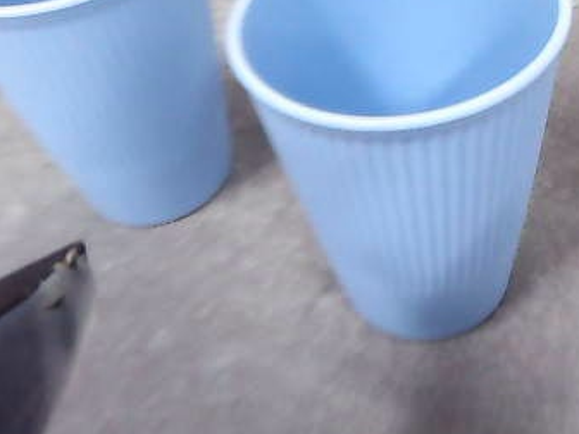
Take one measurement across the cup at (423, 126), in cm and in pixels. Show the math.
Real size ≈ 7.4 cm
Opposite edges: (243, 86), (539, 153)
Size in the image = √((539 − 243)² + (153 − 86)²) = 303 px
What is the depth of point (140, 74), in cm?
23.3
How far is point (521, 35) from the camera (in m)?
0.203
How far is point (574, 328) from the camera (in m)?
0.237
